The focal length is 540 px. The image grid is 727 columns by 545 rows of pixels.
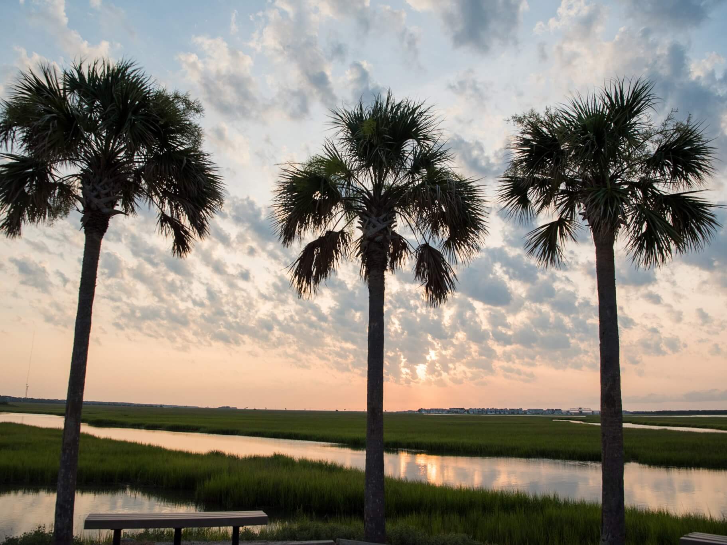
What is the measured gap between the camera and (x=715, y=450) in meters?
37.5

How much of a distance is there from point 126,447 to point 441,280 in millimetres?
27825

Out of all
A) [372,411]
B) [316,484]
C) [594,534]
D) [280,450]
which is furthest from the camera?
[280,450]

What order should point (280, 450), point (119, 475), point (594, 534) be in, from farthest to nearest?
point (280, 450) > point (119, 475) > point (594, 534)

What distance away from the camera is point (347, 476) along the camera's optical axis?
22610mm

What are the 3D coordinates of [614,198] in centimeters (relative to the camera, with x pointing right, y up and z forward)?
(473, 139, 1024)

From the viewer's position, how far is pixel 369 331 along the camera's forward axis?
11539mm

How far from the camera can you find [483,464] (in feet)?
114

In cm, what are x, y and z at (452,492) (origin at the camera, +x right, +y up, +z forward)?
(299, -744, 1836)

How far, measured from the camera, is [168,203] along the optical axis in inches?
465

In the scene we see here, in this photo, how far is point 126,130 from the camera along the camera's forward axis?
9830 mm

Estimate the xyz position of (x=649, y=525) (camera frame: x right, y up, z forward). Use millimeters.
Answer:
(7411, -6551, 14076)

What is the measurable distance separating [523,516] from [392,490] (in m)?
4.88

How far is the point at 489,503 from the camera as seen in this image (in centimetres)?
1737

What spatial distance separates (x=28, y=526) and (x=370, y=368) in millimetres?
11925

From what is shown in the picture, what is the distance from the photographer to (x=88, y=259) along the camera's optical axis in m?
10.1

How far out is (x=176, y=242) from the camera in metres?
12.8

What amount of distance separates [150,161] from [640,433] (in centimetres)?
6368

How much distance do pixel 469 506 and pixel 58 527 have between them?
12.2 m

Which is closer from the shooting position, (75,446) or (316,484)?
(75,446)

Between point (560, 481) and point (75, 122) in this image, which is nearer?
point (75, 122)

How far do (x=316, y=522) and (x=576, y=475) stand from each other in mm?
20773
